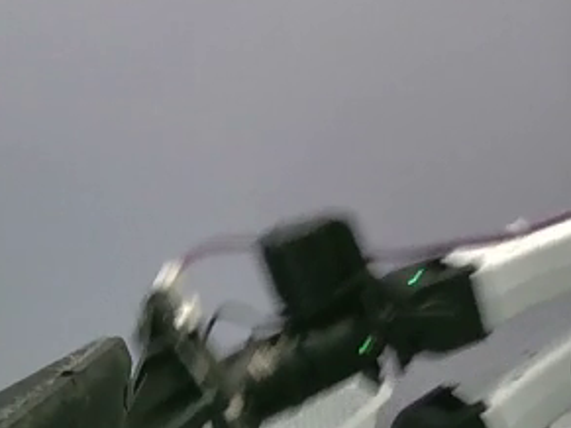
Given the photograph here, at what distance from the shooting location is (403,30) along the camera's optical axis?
85.1cm

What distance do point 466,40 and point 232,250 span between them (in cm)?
36.0

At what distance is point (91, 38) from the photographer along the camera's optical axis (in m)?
0.92

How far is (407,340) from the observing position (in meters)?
0.53

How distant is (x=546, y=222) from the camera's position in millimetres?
585

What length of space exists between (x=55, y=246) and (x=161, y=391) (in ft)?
1.78

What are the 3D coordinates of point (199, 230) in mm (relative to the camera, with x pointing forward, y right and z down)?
(926, -101, 21)

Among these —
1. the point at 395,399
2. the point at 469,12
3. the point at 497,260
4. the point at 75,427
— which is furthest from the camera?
the point at 395,399

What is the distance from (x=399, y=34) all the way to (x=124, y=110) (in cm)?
32.9

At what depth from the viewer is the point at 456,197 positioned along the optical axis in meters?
0.87

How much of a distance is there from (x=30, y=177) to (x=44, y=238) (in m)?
0.07

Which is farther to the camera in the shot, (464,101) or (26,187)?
(26,187)

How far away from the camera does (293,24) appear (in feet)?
2.86

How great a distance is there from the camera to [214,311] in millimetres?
935

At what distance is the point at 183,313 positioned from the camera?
511 mm

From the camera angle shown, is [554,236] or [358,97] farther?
[358,97]

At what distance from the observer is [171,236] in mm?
933

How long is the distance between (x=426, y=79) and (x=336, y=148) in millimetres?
127

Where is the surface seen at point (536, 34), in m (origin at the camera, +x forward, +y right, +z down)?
(0.828, 0.275, -0.196)

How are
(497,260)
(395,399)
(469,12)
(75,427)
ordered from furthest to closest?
(395,399) > (469,12) > (497,260) > (75,427)

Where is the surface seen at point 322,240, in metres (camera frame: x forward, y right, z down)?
(0.525, 0.026, 0.018)

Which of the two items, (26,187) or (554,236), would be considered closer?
(554,236)

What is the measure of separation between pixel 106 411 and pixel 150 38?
0.81 m
